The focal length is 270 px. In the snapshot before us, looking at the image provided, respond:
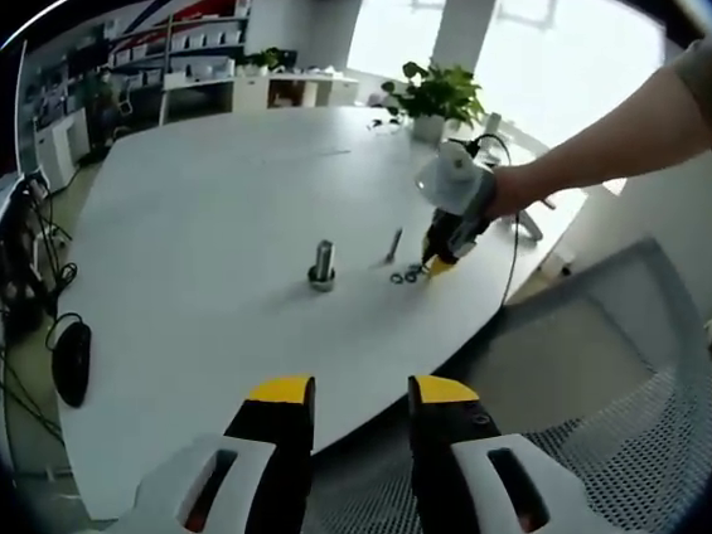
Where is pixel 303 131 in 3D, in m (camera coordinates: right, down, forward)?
(-0.180, -0.456, 0.809)

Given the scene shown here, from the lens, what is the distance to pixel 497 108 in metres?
2.204

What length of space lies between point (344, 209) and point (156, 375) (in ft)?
1.353

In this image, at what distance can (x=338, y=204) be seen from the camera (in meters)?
0.503

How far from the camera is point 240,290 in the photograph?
322 millimetres

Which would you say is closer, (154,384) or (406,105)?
(154,384)

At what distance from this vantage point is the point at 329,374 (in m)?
0.268

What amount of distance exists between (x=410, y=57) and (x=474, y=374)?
3.961 metres

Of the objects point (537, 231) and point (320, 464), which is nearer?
point (320, 464)

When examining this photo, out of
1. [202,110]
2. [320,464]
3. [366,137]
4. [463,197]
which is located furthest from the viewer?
[202,110]

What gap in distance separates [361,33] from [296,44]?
1.591 meters

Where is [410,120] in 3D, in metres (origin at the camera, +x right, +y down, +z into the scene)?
(0.254, -0.685, 1.099)

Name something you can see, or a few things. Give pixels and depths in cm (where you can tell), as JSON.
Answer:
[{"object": "black mouse", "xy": [71, 364]}, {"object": "thick stud", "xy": [321, 265], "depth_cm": 32.1}, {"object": "potted plant", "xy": [437, 93], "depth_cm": 81.3}, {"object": "grey mesh chair", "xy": [592, 379]}]

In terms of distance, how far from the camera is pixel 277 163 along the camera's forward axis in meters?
0.597

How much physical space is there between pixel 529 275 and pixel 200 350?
57.5 centimetres

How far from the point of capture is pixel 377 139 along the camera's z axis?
86.5 centimetres

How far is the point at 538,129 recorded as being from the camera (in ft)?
6.473

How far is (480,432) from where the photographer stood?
6.4cm
